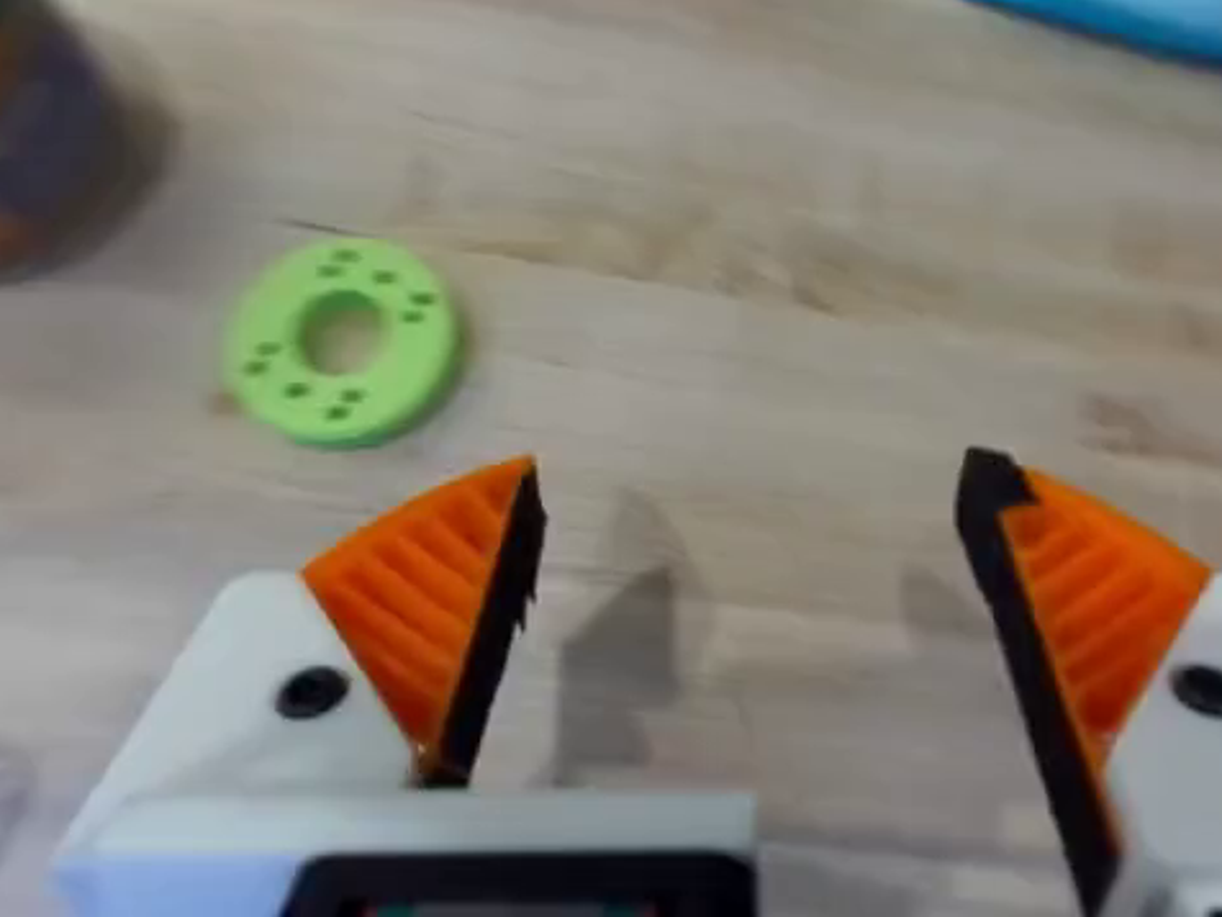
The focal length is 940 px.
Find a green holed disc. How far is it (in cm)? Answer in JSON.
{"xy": [335, 407], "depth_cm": 37.1}
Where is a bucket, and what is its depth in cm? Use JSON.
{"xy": [16, 122], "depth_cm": 33.9}
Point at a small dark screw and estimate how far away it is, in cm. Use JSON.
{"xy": [311, 694], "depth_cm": 14.3}
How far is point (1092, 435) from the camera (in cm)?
42.0
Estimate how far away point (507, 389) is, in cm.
40.0
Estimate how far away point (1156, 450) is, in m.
0.421
